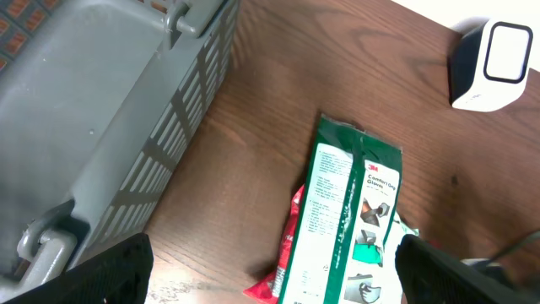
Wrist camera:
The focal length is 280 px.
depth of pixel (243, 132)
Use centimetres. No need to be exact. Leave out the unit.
40
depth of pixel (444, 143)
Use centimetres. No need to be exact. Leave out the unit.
45
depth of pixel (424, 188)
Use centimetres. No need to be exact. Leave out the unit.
43
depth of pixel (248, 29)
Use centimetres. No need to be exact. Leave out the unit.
43
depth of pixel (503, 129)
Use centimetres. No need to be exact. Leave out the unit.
47
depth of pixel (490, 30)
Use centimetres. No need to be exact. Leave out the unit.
40
